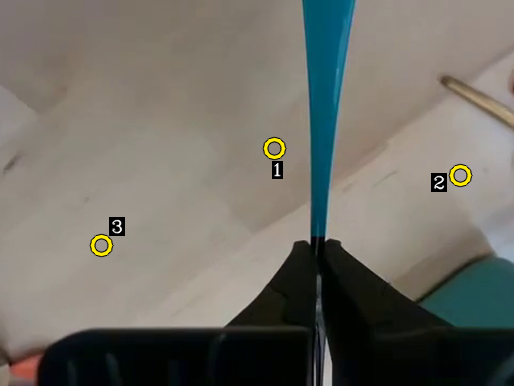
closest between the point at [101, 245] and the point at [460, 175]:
The point at [101, 245]
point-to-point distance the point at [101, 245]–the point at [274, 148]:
8 centimeters
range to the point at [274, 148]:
14 centimeters
